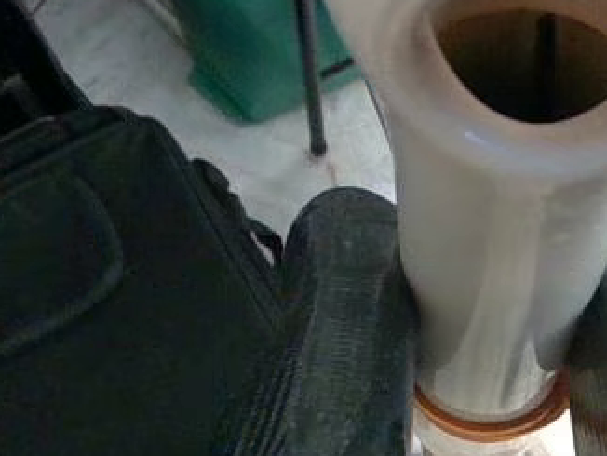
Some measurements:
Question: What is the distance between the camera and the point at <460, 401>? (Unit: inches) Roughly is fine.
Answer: I'd say 4 inches.

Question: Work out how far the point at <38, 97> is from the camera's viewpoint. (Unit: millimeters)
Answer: Looks like 924 millimeters.

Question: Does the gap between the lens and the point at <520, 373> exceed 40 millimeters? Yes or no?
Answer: yes

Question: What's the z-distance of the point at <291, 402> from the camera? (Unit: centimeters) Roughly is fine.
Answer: Close to 6 centimeters.

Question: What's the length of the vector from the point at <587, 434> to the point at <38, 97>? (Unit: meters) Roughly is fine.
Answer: Approximately 0.92 meters.

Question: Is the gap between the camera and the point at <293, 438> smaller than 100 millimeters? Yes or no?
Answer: yes

